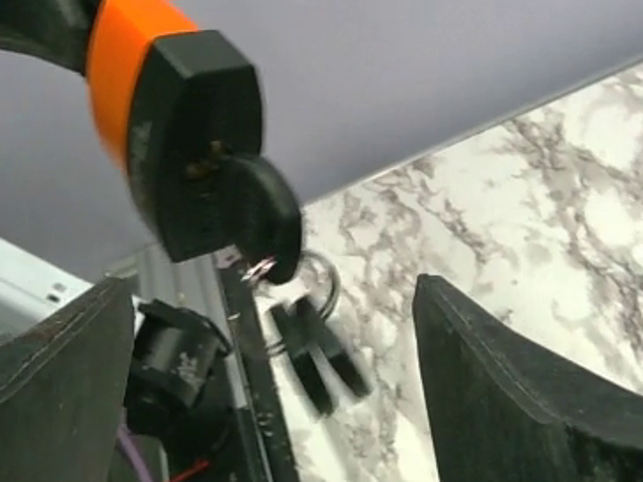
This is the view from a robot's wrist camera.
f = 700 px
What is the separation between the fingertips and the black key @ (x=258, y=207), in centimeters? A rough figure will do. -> 3 centimetres
